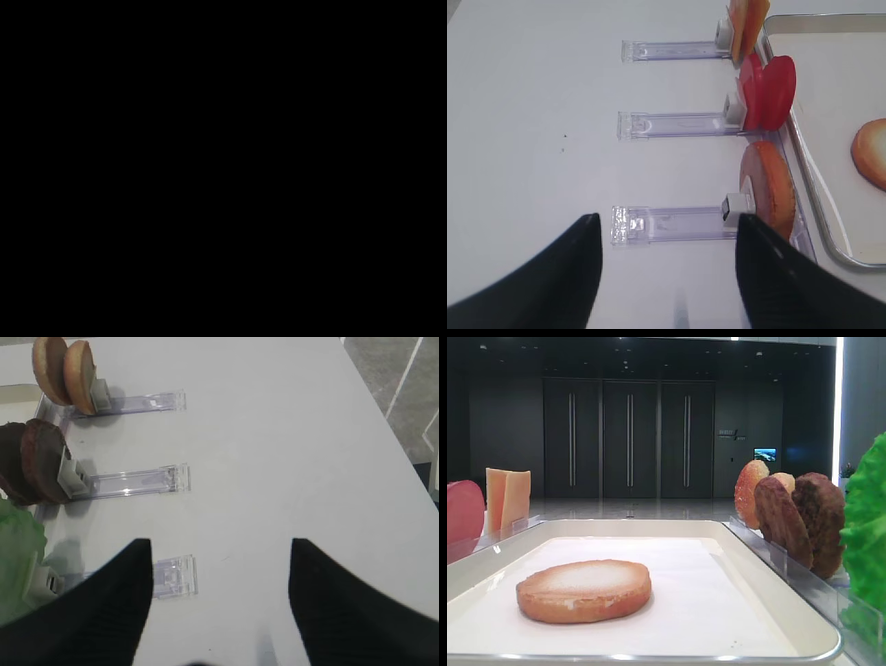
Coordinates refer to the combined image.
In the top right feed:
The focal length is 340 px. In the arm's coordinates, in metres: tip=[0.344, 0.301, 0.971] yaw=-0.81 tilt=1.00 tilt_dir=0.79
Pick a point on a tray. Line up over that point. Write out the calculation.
Tray: pixel (820, 206)
Where the gripper would land: (677, 324)
Gap right in the image ≈ 0.144 m
Gap up in the image ≈ 0.100 m
Image right, in the arm's axes = (cos(yaw), sin(yaw)) = (cos(-0.81), sin(-0.81)) = (0.689, -0.724)
Image up, in the arm's axes = (-sin(yaw), cos(yaw)) = (0.724, 0.689)
Move = gap right · image right + gap up · image up = 0.144 · (0.689, -0.724) + 0.100 · (0.724, 0.689) = (0.172, -0.035) m
New position = tip + move = (0.344, 0.301) + (0.172, -0.035) = (0.516, 0.266) m
Distance to move = √(0.172² + (-0.035)²) = 0.176 m
Lined up already (within 0.02 m)? 0.176 ≥ 0.02, so no
